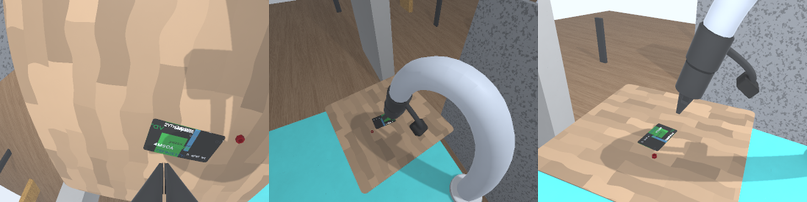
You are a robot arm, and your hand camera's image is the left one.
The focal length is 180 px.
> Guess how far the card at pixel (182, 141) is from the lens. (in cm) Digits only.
19.5
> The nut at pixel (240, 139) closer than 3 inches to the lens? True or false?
False
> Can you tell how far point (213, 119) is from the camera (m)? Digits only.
0.169
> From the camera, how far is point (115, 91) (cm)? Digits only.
17.2
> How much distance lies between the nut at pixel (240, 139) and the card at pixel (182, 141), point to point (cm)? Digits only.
6.7
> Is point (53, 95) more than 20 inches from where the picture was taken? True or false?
False
